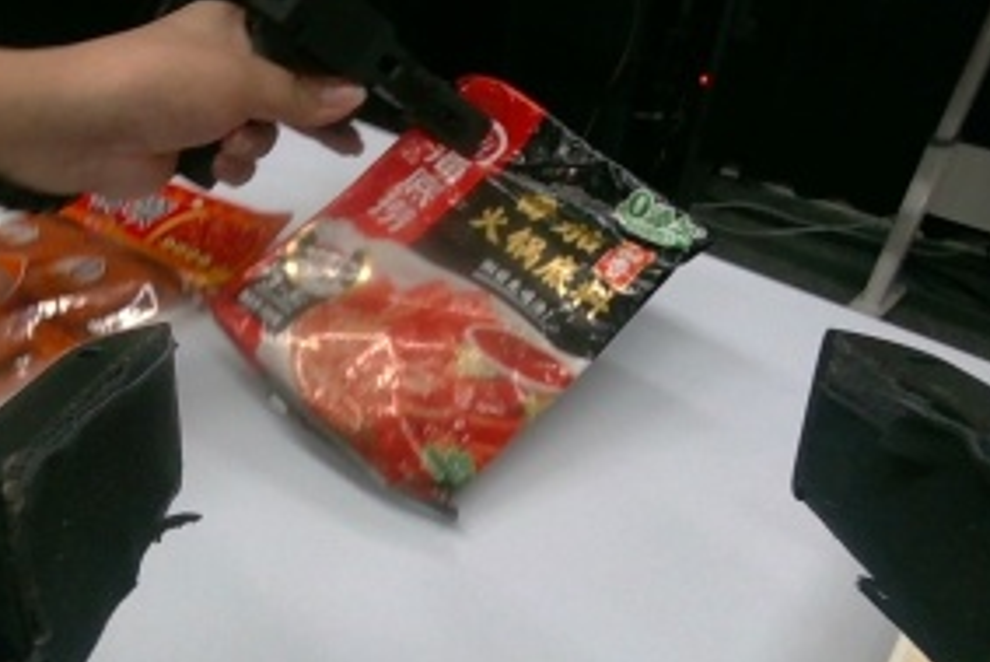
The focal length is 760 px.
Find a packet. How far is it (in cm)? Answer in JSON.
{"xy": [432, 309], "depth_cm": 35.3}
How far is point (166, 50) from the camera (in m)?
0.30
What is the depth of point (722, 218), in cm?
204.1
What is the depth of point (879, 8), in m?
1.82
